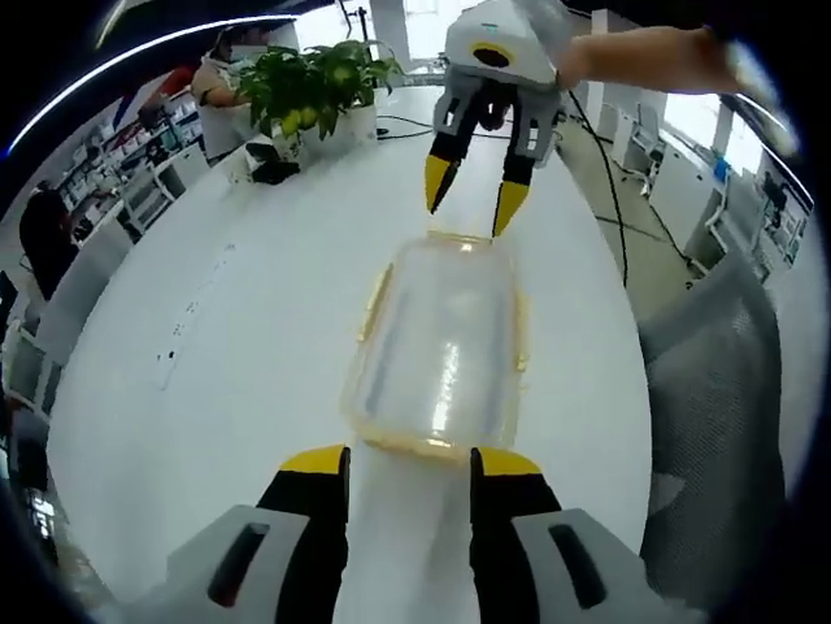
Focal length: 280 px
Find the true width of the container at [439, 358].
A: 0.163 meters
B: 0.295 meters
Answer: A: 0.163 meters
